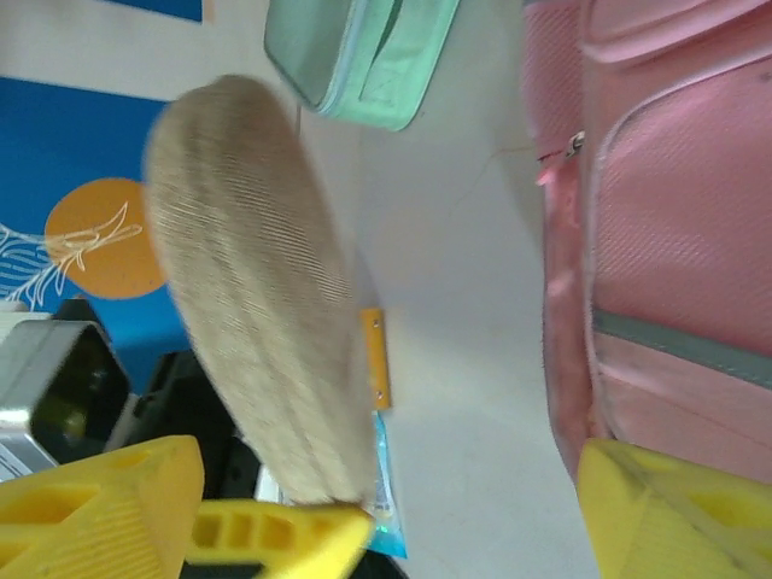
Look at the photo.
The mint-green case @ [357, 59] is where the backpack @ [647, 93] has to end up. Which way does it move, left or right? Left.
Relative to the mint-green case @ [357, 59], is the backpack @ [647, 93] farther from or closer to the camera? Closer.
